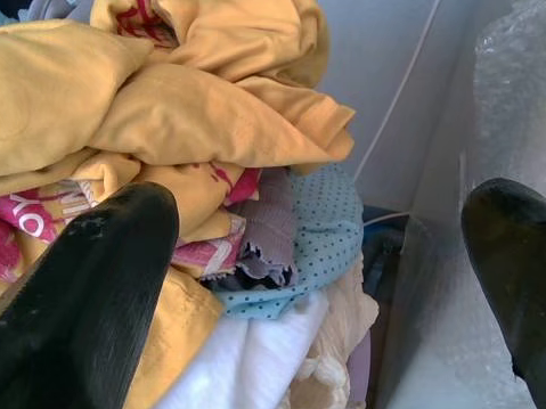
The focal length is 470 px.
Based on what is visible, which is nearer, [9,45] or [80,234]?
[80,234]

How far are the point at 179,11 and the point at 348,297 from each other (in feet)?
0.639

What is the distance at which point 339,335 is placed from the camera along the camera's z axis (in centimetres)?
26.2

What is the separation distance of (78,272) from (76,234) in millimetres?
10

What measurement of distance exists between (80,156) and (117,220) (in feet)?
0.416

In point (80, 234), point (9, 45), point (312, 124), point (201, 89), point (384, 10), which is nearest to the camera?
point (80, 234)

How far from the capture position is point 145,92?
192mm

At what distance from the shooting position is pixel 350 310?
283mm

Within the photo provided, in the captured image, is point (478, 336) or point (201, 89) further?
point (478, 336)

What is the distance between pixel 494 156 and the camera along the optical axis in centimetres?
31.1

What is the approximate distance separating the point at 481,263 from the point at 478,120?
0.260 m

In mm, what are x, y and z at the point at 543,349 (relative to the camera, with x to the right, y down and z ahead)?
(43, 23, 73)

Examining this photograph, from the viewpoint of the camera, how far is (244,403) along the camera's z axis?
224 mm

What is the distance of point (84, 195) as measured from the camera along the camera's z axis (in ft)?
0.630

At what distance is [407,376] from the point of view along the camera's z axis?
536mm

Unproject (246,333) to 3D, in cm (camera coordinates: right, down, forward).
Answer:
(-1.3, 6.5, 23.6)

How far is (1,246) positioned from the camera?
0.623 ft

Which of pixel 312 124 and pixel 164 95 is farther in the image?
pixel 312 124

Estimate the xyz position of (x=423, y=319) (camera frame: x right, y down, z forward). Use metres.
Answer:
(0.150, 0.115, 0.459)

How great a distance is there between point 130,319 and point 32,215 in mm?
132

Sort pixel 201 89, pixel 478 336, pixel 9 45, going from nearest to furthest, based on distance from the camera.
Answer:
pixel 9 45 < pixel 201 89 < pixel 478 336

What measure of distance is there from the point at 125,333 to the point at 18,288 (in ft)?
0.063

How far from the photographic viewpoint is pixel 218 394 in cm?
22.1
